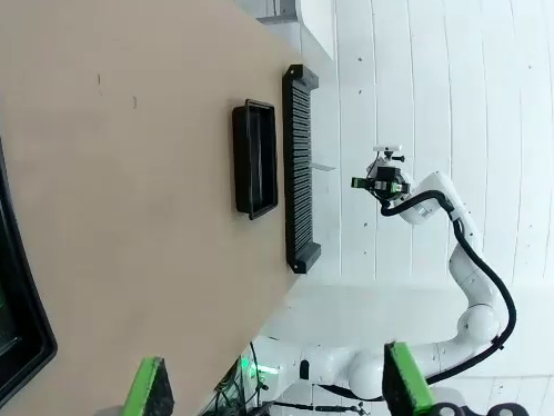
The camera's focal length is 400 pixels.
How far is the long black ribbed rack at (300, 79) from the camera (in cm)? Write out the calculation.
Physical size ~ 47.2 cm
Opposite edges: (300, 64), (303, 272)
Apparent size = sqrt((303 - 300)**2 + (272 - 64)**2) = 208 px
Depth = focal length * physical size / apparent size = 400 * 47.2 / 208 = 90.8 cm
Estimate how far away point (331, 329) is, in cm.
219.7
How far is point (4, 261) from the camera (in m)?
0.217
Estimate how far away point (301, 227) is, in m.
0.964
